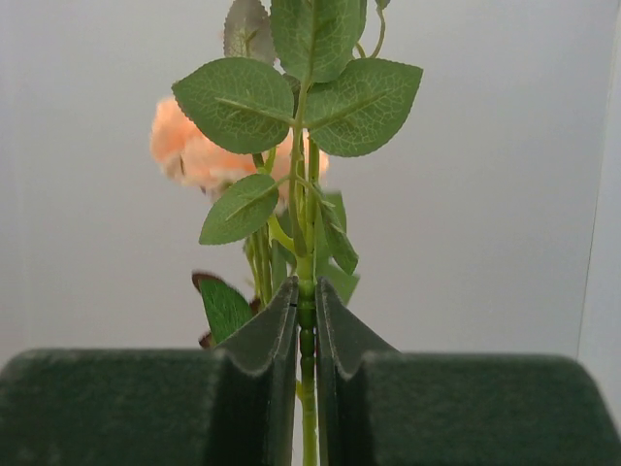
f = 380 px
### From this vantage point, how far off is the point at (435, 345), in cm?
54.9 centimeters.

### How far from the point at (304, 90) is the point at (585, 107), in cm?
53.7 centimeters.

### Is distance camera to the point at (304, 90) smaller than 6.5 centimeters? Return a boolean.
False

